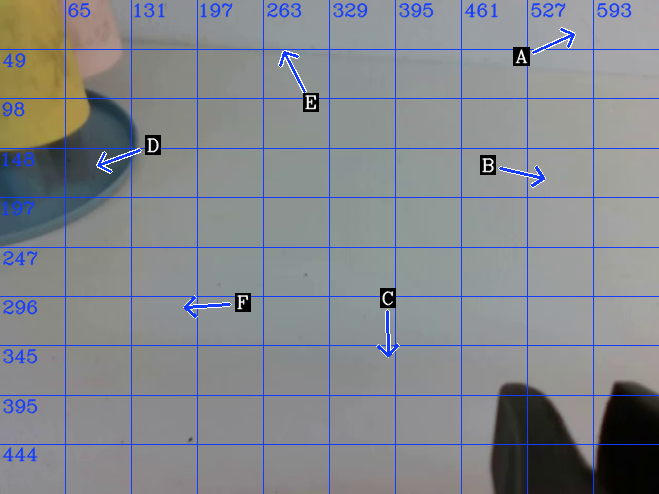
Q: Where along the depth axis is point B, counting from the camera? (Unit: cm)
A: about 40.8 centimeters
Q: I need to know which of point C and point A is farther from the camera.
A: point A
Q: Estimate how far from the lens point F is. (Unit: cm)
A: about 31.2 centimeters
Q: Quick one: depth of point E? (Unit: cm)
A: about 52.3 centimeters
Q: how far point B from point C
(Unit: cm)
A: about 18.6 centimeters
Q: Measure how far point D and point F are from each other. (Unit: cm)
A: about 13.8 centimeters
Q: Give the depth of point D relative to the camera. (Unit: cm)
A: about 39.4 centimeters
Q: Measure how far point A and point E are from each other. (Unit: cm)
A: about 23.3 centimeters
